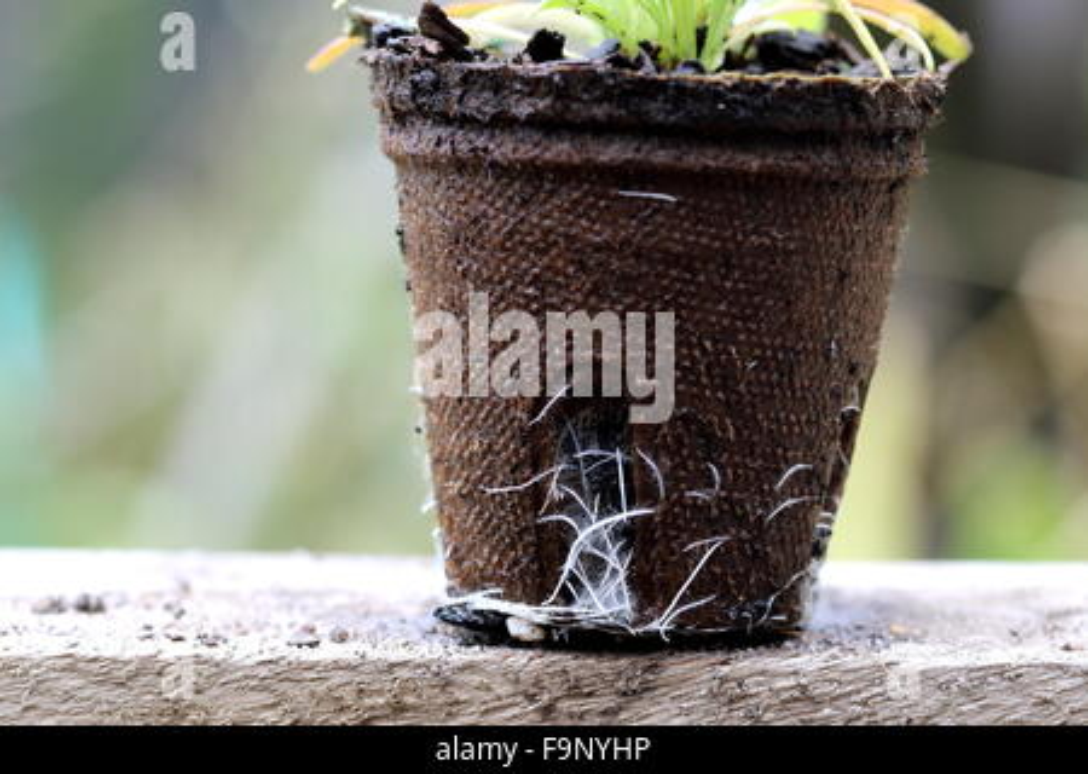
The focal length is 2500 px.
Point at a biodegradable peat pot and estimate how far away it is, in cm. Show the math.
Pixel: (687, 250)
Endpoints: (654, 632), (658, 76)
Span in the image = √((658 − 654)² + (632 − 76)²) = 556 px
Real span ≈ 7.9 cm
Distance from the camera = focal length × real span / span in the image = 2500 × 7.9 / 556 = 35.5 cm
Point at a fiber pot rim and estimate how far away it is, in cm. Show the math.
Pixel: (654, 97)
Endpoints: (378, 88), (939, 107)
Span in the image = √((939 − 378)² + (107 − 88)²) = 561 px
Real span ≈ 7.8 cm
Distance from the camera = focal length × real span / span in the image = 2500 × 7.8 / 561 = 34.8 cm
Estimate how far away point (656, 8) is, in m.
0.358
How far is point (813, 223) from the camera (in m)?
0.356
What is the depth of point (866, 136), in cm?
35.5
